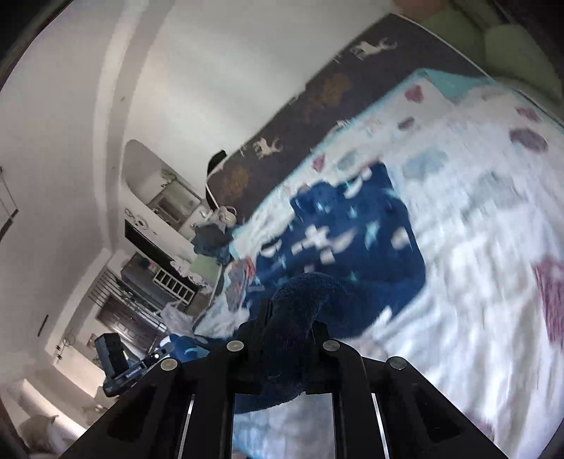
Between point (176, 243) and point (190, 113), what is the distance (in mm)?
2143

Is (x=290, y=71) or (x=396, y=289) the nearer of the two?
(x=396, y=289)

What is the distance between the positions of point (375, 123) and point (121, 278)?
5.18 meters

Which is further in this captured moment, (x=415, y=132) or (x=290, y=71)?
(x=290, y=71)

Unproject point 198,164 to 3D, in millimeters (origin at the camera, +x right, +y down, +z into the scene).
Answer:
(-798, -762, 1810)

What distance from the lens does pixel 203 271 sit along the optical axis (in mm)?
1476

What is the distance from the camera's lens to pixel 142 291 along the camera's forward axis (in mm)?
3601

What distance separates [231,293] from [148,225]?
9.361ft

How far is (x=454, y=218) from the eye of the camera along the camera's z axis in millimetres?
220

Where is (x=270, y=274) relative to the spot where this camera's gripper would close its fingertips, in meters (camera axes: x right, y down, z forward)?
(-0.032, 0.028, 0.357)

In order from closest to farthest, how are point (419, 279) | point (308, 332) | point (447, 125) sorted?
point (308, 332)
point (419, 279)
point (447, 125)

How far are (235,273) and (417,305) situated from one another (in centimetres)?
89.4

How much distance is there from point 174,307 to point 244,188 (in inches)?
36.42

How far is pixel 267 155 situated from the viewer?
1.32 m

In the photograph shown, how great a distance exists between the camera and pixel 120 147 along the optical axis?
1844 millimetres

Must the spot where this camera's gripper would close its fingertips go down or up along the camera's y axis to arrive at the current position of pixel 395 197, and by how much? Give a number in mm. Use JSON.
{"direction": "up", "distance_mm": 118}

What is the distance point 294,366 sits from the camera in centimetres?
7.8

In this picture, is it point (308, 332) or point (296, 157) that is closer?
point (308, 332)

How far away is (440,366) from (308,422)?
16.7 centimetres

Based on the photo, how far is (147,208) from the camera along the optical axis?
275.6 cm

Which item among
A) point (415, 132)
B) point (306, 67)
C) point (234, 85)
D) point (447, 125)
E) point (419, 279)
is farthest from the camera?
point (234, 85)

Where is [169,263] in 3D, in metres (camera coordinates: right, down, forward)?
(-2.117, 0.318, 3.581)

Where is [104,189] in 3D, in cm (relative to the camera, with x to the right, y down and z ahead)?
(-252.0, -79.4, 217.4)

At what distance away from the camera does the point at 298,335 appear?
3.34 inches

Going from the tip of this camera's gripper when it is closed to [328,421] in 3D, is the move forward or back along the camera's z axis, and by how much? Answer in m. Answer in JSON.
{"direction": "forward", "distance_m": 0.056}

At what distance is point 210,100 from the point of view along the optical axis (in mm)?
1338

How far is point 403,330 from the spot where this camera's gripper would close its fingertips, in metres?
0.15
